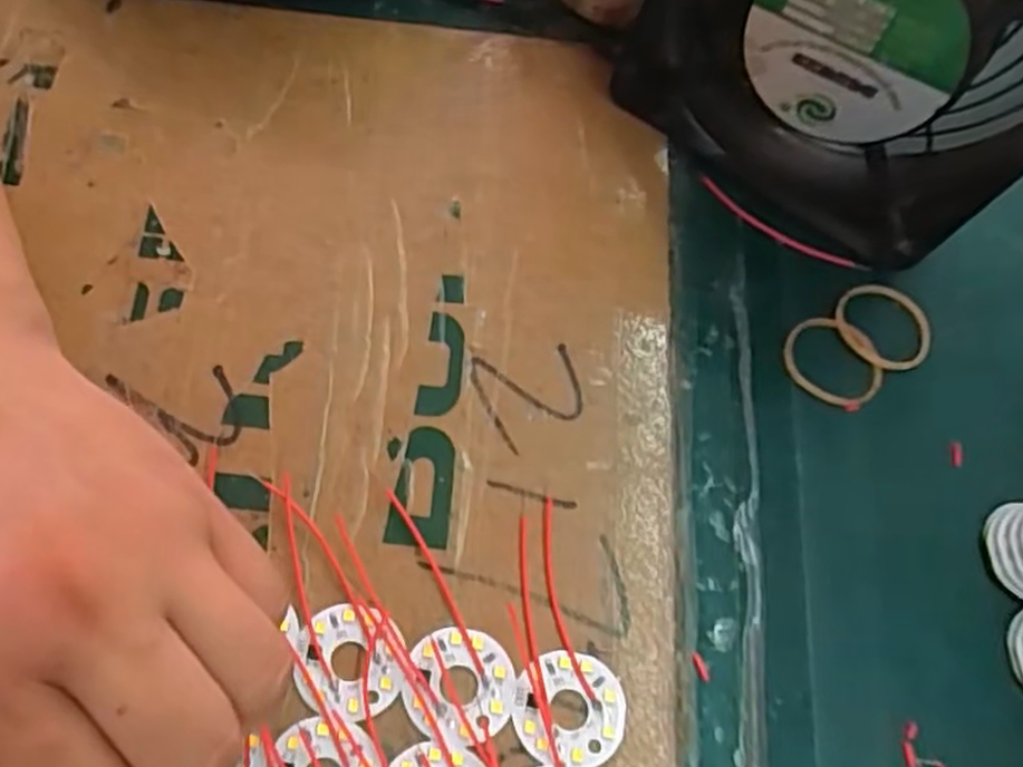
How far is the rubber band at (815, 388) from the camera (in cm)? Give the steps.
Endpoints: (784, 368), (882, 368)
Physical size ≈ 3.2 cm
Size in pixels = 882 - 784 = 98 px
Focal length ≈ 820 px
Depth = focal length × physical size / size in pixels = 820 × 3.2 / 98 = 26.8 cm
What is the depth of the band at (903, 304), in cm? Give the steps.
Endpoints: (837, 325), (930, 325)
Physical size ≈ 3.1 cm
Size in pixels = 930 - 837 = 93 px
Depth = focal length × physical size / size in pixels = 820 × 3.1 / 93 = 27.3 cm
